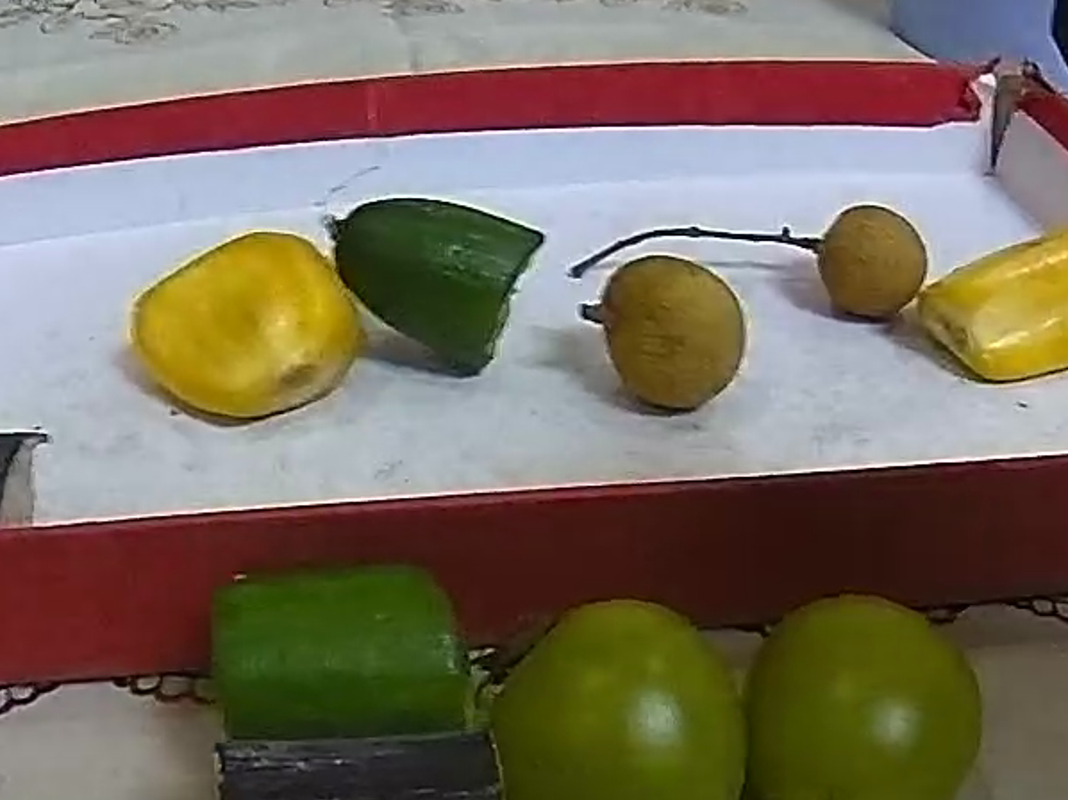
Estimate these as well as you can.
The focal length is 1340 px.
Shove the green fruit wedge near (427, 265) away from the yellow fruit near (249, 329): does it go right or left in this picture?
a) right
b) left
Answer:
a
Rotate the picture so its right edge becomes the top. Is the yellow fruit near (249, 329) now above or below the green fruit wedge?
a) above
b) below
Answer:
b
